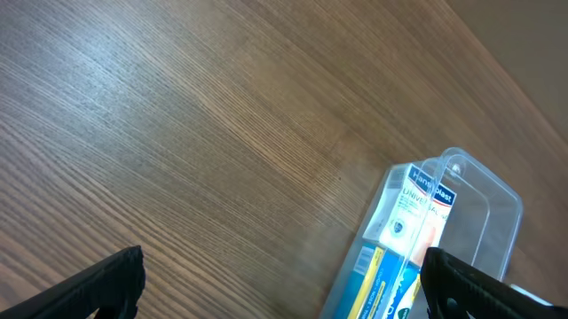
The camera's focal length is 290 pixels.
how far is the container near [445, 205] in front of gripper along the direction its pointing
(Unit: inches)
8.8 inches.
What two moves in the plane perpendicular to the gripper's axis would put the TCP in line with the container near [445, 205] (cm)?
Right 19.9 centimetres and down 13.4 centimetres.
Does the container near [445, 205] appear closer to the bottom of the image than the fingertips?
No.
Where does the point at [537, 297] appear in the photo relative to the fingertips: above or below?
Below.
